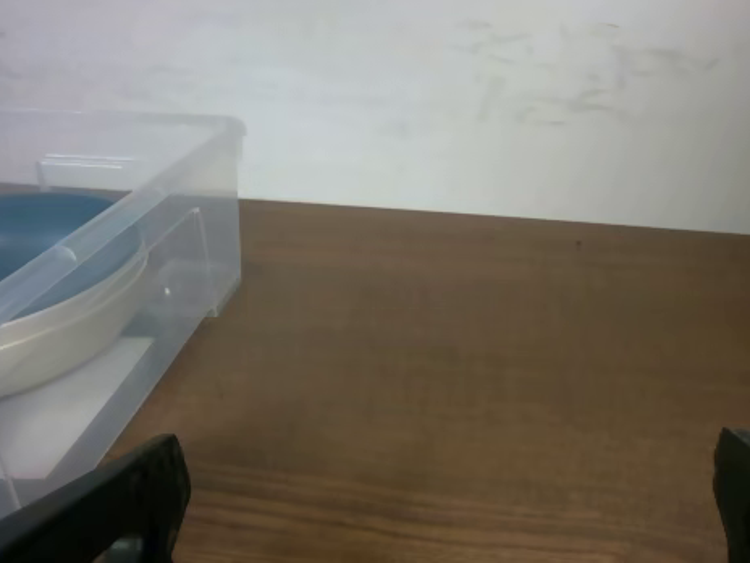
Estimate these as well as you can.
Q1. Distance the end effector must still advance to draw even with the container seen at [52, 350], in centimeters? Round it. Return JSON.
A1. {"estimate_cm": 18}

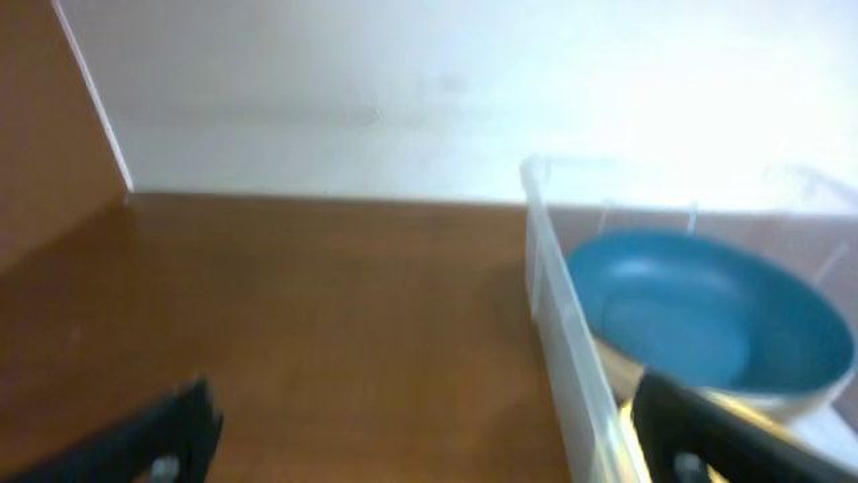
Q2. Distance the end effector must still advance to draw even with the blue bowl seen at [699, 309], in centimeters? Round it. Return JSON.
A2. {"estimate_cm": 26}

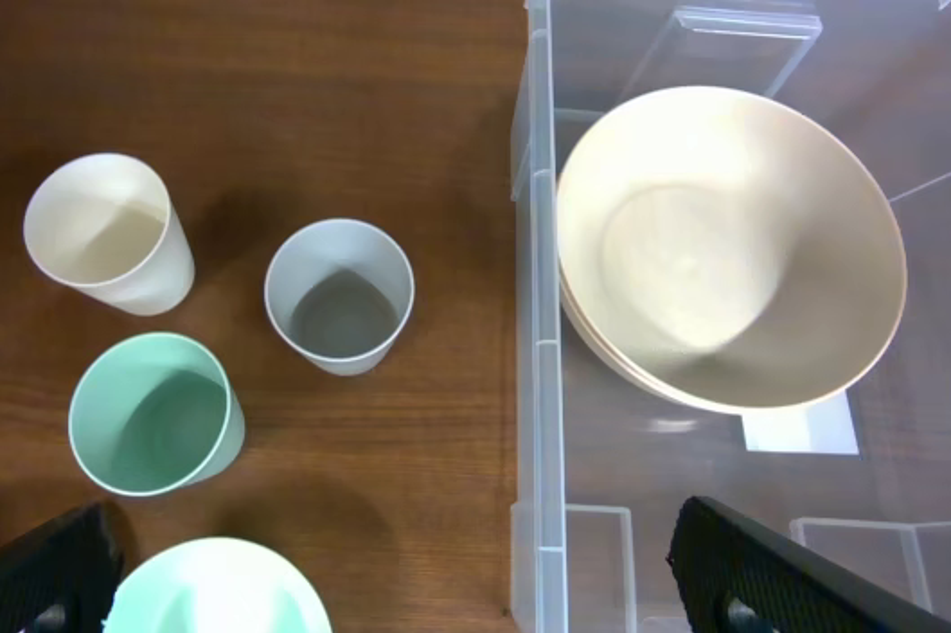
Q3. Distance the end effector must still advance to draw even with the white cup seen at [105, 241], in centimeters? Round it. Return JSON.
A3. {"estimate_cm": 27}

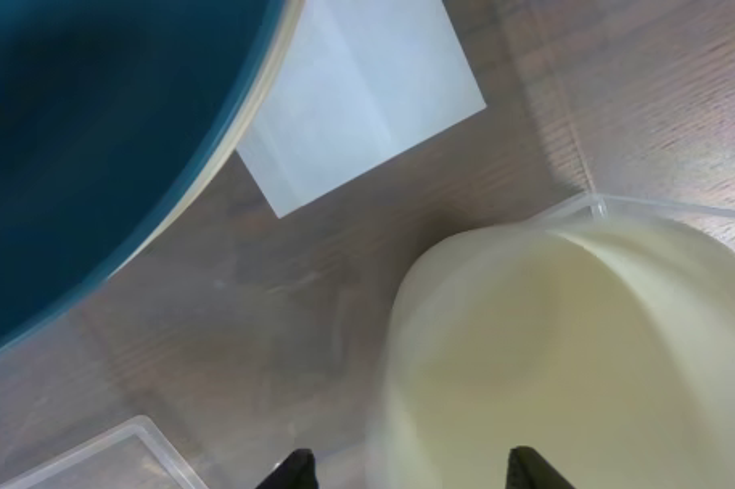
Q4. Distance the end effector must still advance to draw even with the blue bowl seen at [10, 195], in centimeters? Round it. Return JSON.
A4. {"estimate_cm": 3}

